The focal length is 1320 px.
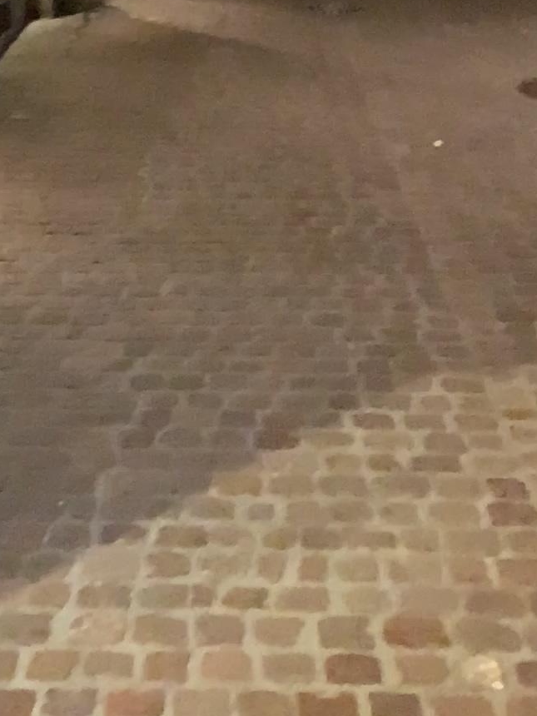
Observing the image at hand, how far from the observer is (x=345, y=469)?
289 centimetres

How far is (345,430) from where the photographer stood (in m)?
3.06

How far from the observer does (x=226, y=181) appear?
16.4 ft

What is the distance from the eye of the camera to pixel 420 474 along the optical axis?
9.40 feet

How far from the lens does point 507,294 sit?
12.8 ft

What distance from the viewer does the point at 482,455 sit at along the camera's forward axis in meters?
2.95

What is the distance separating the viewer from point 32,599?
7.86 feet

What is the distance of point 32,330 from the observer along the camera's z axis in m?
3.58

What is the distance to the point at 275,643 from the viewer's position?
7.52 ft
